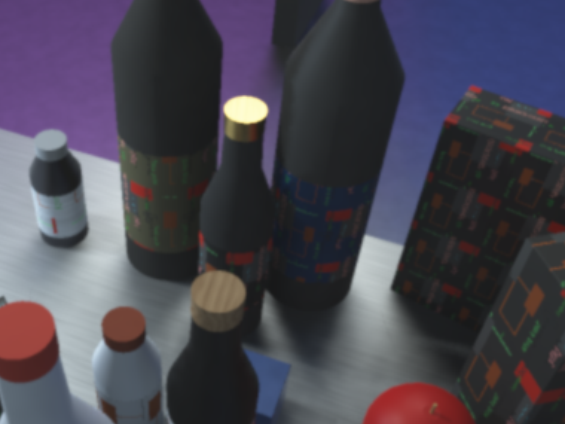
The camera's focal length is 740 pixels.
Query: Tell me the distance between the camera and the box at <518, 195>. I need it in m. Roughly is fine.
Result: Approx. 0.60 meters
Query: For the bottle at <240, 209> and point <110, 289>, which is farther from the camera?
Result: Point <110, 289>
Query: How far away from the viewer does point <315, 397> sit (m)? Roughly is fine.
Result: Approx. 0.63 meters
